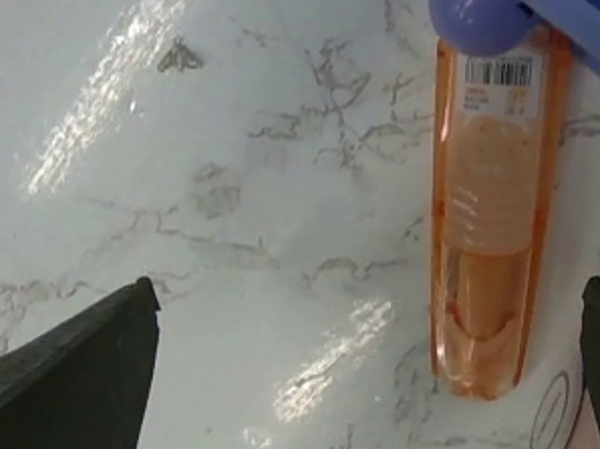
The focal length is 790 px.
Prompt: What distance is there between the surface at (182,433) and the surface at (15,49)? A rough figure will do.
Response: Approximately 0.10 m

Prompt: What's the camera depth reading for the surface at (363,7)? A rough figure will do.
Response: Approximately 0.17 m

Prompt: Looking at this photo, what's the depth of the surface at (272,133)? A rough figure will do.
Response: Approximately 0.18 m

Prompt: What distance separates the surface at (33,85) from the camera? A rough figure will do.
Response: Approximately 0.19 m

